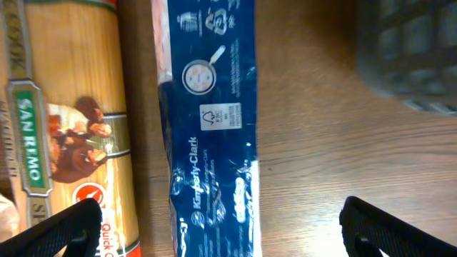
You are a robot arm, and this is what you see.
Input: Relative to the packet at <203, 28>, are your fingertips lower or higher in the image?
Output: lower
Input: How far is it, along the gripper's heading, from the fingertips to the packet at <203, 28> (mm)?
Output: roughly 56 mm
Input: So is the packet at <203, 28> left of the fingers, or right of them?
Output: left
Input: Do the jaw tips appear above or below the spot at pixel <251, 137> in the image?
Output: below
